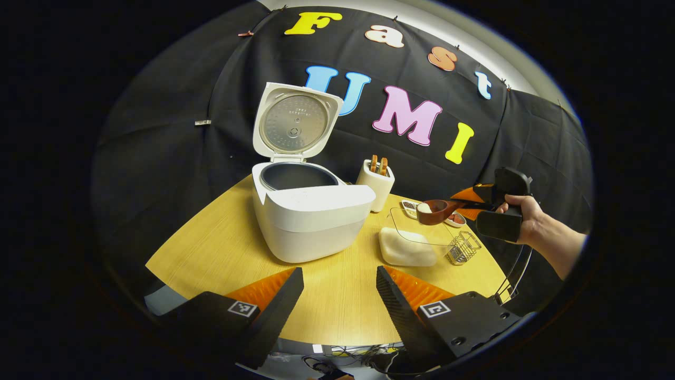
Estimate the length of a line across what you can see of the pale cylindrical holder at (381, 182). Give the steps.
Real size ≈ 13.1 cm
Edge pixels: (357, 179), (389, 192)
Size in pixels = sqrt((389 - 357)^2 + (192 - 179)^2) = 35 px
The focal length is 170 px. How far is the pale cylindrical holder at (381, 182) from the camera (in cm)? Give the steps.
Depth = focal length * real size / size in pixels = 170 * 13.1 / 35 = 63.6 cm
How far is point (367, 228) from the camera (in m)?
0.549
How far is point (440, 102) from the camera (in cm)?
68.5
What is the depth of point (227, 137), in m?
0.711
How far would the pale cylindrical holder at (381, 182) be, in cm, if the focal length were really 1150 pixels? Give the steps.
Depth = focal length * real size / size in pixels = 1150 * 13.1 / 35 = 430.4 cm
